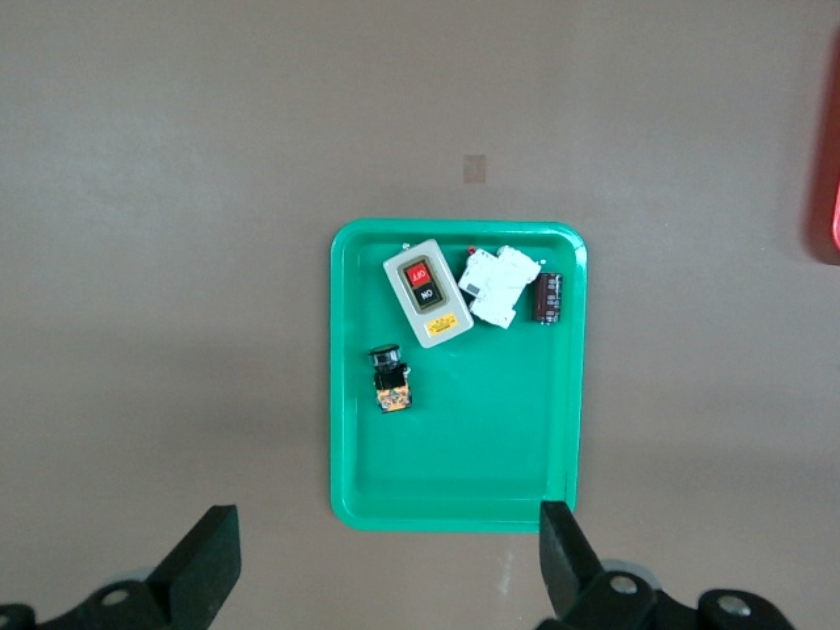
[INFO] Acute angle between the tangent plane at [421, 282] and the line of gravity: 88°
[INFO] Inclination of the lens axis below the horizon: 85°
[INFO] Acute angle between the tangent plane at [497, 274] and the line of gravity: 89°
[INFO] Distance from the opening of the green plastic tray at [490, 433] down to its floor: 3 centimetres
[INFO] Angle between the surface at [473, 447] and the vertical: 90°
